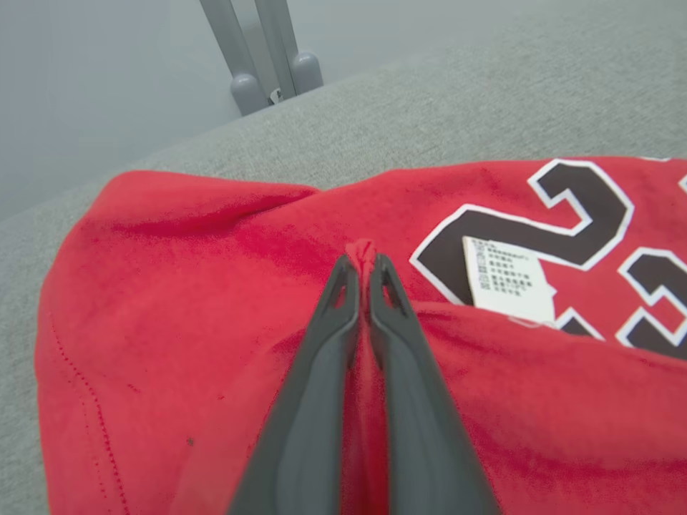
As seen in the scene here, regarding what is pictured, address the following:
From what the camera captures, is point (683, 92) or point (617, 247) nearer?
point (617, 247)

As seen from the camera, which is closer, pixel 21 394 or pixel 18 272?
pixel 21 394

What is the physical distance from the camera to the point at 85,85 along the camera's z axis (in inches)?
15.37

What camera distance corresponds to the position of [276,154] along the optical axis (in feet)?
0.694

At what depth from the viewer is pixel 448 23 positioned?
0.519 metres

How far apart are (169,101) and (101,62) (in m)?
0.082

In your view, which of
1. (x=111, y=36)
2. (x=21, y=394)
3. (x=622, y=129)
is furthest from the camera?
(x=111, y=36)

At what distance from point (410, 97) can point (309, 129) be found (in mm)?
70

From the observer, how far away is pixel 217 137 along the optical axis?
0.784 feet

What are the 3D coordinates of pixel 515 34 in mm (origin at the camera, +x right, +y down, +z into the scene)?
(134, -173, 256)

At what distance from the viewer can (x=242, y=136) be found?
23.4 centimetres

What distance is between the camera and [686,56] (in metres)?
0.211

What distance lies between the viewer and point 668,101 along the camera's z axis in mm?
187

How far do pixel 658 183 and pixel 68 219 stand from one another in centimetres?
29.7

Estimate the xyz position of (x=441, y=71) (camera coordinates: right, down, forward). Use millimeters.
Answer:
(70, -134, 241)

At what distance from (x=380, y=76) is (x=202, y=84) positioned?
29.6 cm

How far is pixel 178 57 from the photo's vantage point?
408 millimetres
